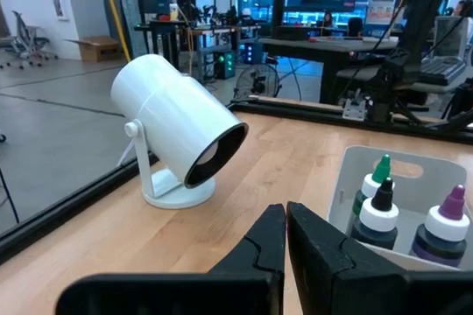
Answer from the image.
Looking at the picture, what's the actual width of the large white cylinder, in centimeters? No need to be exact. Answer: 10 cm or so.
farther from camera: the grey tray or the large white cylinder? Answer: It would be the grey tray.
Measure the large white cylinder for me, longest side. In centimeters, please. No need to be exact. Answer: 17 cm or so.
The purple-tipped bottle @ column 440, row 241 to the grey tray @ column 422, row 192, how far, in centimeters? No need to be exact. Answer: Looks like 18 cm.
